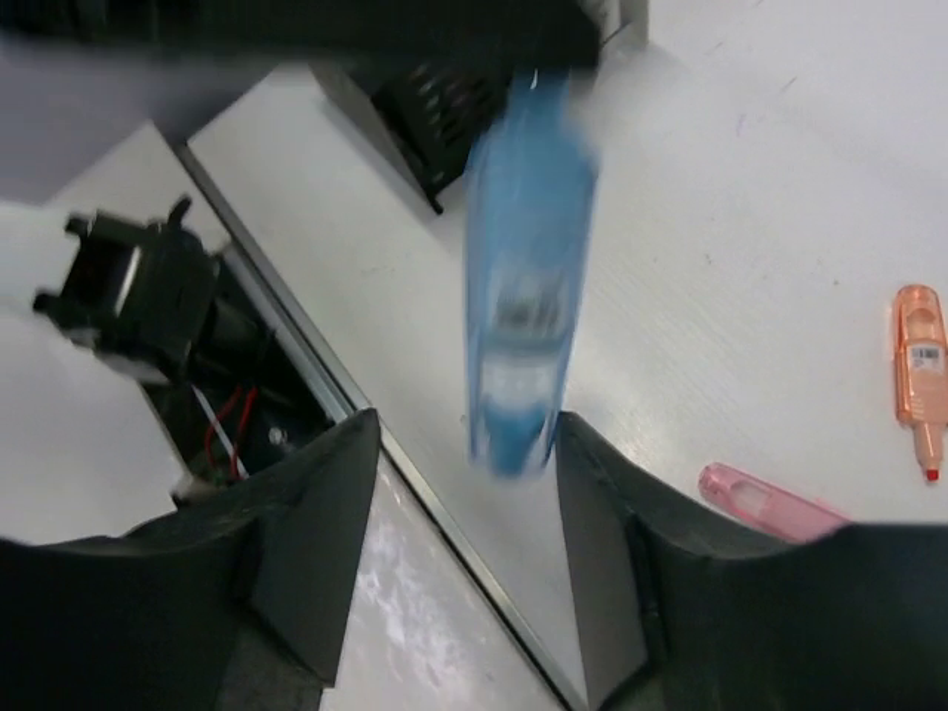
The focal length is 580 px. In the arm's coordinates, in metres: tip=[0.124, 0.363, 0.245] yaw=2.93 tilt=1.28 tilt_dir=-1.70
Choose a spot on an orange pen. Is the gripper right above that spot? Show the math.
Orange pen: at (920, 326)
Going straight down, the gripper lands at: (583, 524)
Gap right in the image ~ 0.201 m
Gap up in the image ~ 0.102 m
Image right, in the arm's axes = (cos(yaw), sin(yaw)) = (cos(2.93), sin(2.93)) = (-0.978, 0.210)
Image up, in the arm's axes = (-sin(yaw), cos(yaw)) = (-0.210, -0.978)
Move = gap right * image right + gap up * image up = 0.201 * (-0.978, 0.210) + 0.102 * (-0.210, -0.978) = (-0.218, -0.058) m
New position = tip + move = (0.124, 0.363) + (-0.218, -0.058) = (-0.094, 0.305) m
Length of the move = sqrt((-0.218)**2 + (-0.058)**2) = 0.226 m
Lined up (within 0.02 m)? 0.226 >= 0.02, so no
